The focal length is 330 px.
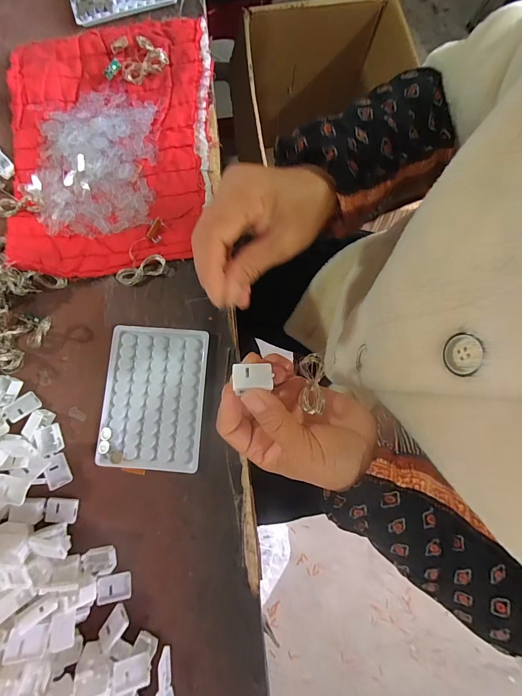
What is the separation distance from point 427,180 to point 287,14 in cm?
65.2

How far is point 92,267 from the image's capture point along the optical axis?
0.32 m

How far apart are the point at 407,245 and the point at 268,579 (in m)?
0.94

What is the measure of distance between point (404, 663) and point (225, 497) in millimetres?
1059

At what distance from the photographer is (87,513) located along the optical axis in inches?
12.19

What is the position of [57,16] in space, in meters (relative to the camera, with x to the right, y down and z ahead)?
(-0.259, -0.420, 0.354)

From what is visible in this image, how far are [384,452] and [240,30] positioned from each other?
1000mm

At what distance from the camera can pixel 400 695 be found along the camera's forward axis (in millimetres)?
1006

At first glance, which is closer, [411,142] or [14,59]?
[411,142]

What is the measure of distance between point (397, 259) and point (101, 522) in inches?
13.22

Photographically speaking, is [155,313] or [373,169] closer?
[373,169]

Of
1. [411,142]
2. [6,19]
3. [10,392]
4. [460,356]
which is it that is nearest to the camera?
[460,356]

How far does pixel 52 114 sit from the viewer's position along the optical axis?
1.077 ft

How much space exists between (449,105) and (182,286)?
0.932 ft

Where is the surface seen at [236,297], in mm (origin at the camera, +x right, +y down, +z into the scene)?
(-18, -38, 228)

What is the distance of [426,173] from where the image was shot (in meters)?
0.28

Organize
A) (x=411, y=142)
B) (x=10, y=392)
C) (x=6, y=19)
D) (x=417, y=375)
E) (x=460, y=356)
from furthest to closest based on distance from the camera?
(x=6, y=19) → (x=10, y=392) → (x=411, y=142) → (x=417, y=375) → (x=460, y=356)

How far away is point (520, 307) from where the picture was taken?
0.538 feet

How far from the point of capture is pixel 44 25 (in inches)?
13.84

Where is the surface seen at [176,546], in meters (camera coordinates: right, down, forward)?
(-0.078, 0.173, 0.311)

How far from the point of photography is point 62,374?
0.32 metres

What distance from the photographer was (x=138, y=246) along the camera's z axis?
0.32m

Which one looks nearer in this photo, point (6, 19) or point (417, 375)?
point (417, 375)
